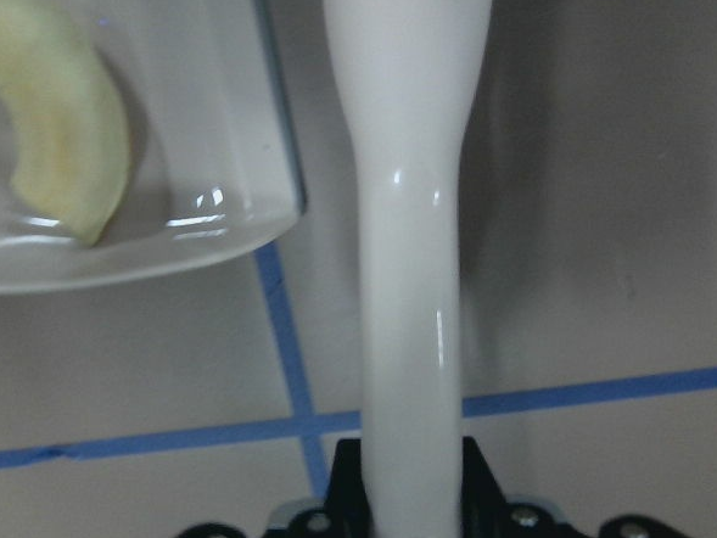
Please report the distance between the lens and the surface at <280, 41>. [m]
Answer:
0.203 metres
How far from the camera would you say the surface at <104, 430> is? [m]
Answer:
0.263 metres
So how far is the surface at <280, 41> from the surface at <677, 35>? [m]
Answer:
0.137 metres
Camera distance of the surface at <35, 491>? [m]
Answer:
0.278 metres
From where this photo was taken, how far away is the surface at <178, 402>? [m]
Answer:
0.254 metres
